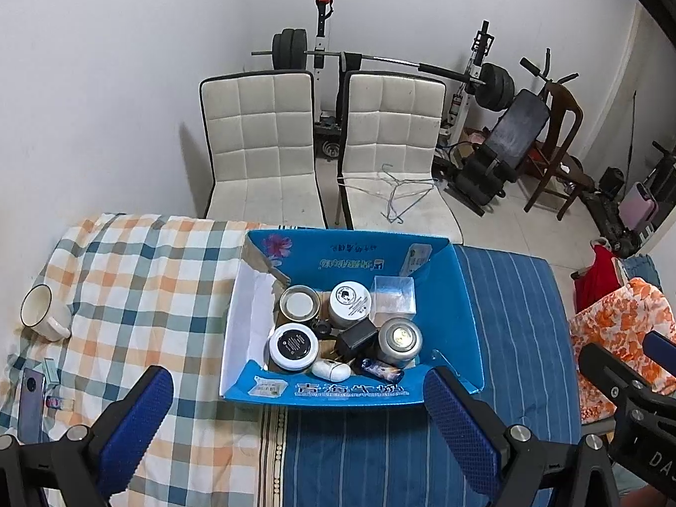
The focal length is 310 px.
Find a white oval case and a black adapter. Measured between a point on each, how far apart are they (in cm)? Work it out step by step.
White oval case: at (331, 369), depth ≈ 41.4 cm
Black adapter: at (357, 337), depth ≈ 42.9 cm
Gap in the image plane ≈ 5.9 cm
Depth gap = 42.9 − 41.4 = 1.5 cm
Total distance = √(gap in the image plane² + depth gap²) = √(5.9² + 1.5²) = 6.1 cm
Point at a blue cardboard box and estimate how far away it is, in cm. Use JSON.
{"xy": [464, 298], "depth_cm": 40.1}
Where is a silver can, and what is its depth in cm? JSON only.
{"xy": [399, 342], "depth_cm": 42.0}
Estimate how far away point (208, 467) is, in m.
0.373
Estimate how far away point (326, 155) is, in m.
1.888
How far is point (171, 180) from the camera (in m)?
1.092
